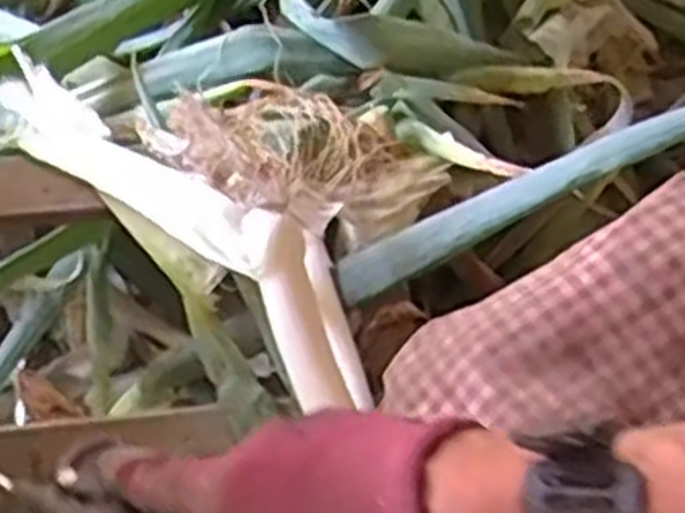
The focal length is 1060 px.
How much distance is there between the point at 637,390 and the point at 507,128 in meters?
0.42

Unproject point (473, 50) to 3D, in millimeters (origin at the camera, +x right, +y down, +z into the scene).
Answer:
(97, -152, 781)

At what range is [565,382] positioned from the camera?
450 millimetres

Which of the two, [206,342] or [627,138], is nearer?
[627,138]

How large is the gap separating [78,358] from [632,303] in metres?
0.52

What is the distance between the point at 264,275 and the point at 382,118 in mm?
177

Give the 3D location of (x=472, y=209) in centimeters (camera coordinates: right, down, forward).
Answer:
(6.3, -2.3, 51.9)

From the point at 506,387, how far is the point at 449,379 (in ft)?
0.09

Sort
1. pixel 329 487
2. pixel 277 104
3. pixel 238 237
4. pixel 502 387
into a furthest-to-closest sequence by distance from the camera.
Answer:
1. pixel 277 104
2. pixel 238 237
3. pixel 502 387
4. pixel 329 487

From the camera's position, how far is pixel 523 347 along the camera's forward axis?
0.45 m

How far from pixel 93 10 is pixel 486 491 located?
1.666 ft

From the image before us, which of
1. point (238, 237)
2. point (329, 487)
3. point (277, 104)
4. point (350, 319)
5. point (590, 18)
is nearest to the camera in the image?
point (329, 487)

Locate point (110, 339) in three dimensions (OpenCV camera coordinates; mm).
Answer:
(-184, 66, 845)

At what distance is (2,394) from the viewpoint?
83.9 centimetres

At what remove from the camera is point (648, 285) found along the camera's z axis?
44.6cm

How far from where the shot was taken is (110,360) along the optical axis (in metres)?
0.84

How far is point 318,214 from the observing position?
1.941ft

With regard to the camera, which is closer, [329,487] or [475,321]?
[329,487]

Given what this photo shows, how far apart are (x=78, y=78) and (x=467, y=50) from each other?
0.28 meters

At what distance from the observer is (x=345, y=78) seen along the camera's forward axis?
2.383 feet

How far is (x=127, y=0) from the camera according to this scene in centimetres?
73.8

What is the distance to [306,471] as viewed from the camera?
366mm

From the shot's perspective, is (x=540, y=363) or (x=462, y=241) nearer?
(x=540, y=363)
